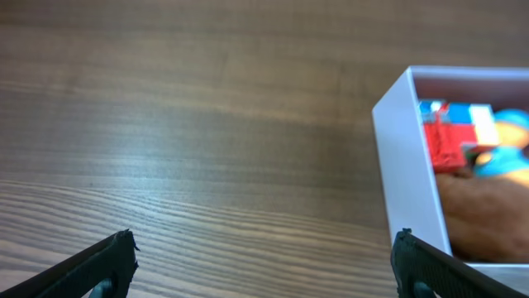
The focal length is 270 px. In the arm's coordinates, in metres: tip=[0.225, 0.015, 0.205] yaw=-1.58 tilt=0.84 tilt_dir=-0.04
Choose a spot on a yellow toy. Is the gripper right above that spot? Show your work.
Yellow toy: pixel (502, 162)
Where the gripper would land: (257, 254)
Gap right in the picture ≈ 0.274 m
Gap up in the picture ≈ 0.098 m
Picture right, in the arm's axes = (cos(yaw), sin(yaw)) = (cos(-1.58), sin(-1.58)) = (-0.009, -1.000)
Picture up, in the arm's axes = (-sin(yaw), cos(yaw)) = (1.000, -0.009)
Move = gap right × picture right + gap up × picture up = 0.274 × (-0.009, -1.000) + 0.098 × (1.000, -0.009) = (0.096, -0.275) m
New position = tip + move = (0.225, 0.015) + (0.096, -0.275) = (0.321, -0.260) m
Length of the move = √(0.096² + (-0.275)²) = 0.291 m
Lined up (within 0.02 m)? 0.291 ≥ 0.02, so no
